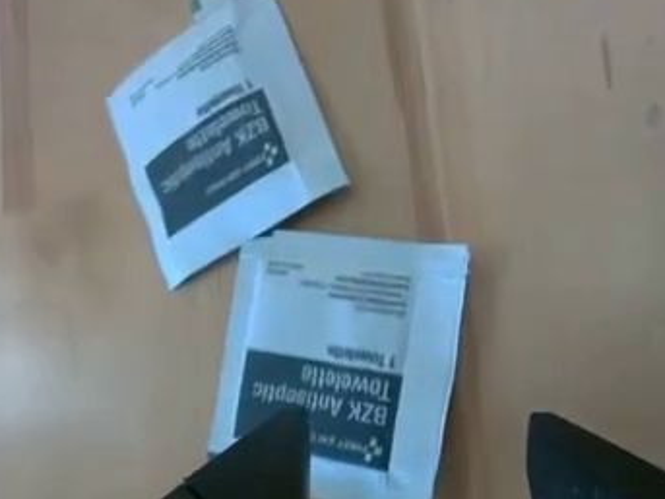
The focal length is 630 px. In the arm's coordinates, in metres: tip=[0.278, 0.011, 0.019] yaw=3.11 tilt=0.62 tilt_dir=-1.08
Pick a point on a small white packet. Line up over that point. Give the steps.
Small white packet: pixel (348, 301)
Going straight down, the gripper lands at: (449, 437)
Error right in the picture ~ -0.021 m
Error up in the picture ~ 0.028 m
Picture right, in the arm's axes = (cos(yaw), sin(yaw)) = (cos(3.11), sin(3.11)) = (-1.000, 0.032)
Picture up, in the arm's axes = (-sin(yaw), cos(yaw)) = (-0.032, -1.000)
Move = error right * picture right + error up * picture up = -0.021 * (-1.000, 0.032) + 0.028 * (-0.032, -1.000) = (0.020, -0.029) m
Target = tip + move = (0.278, 0.011) + (0.020, -0.029) = (0.298, -0.018) m
Length of the move = sqrt(0.020**2 + (-0.029)**2) = 0.035 m
Lined up before moving (within 0.02 m)? 0.035 >= 0.02, so no
